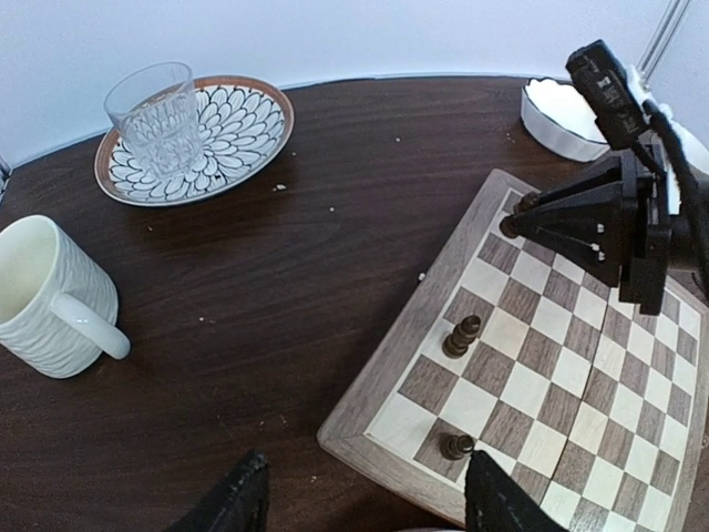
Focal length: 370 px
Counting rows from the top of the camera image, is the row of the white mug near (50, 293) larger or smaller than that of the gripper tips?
Smaller.
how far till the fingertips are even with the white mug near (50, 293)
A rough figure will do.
Approximately 0.09 m.
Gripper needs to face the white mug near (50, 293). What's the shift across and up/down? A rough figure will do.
Left by 0.20 m and up by 0.01 m.
